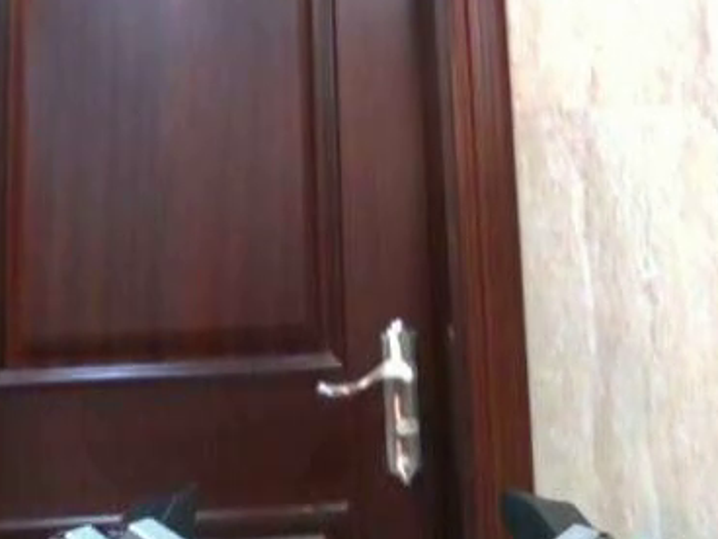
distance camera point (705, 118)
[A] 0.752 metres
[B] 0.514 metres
A

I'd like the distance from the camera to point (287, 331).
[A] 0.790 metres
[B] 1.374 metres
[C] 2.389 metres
A

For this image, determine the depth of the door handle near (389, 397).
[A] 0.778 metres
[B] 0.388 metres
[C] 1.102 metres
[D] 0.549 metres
A

